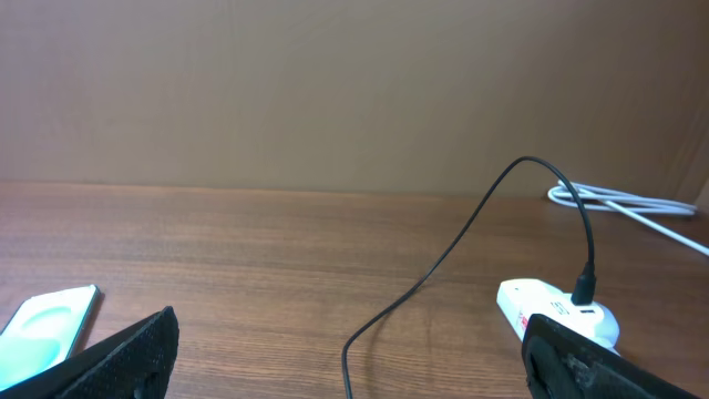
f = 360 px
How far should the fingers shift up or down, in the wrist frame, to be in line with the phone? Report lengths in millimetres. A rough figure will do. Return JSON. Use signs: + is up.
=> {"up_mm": -177}
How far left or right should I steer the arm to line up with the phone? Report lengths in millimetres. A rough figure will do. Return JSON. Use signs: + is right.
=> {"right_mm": -286}
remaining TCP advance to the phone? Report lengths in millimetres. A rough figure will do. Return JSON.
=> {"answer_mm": 174}
